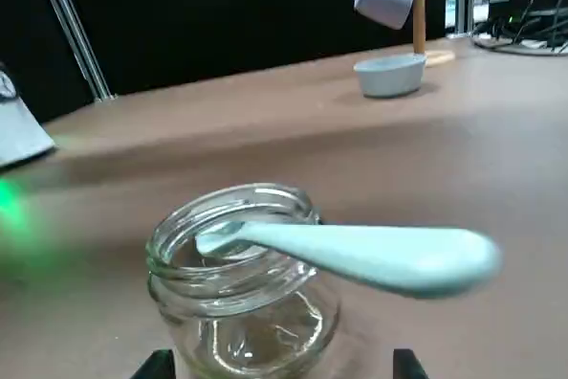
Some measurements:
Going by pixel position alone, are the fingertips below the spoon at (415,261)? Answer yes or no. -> yes
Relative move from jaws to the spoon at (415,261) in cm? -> right 3.1 cm; up 5.5 cm; back 7.3 cm
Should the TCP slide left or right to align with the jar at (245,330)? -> left
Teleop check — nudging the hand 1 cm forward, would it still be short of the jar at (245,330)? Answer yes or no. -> yes
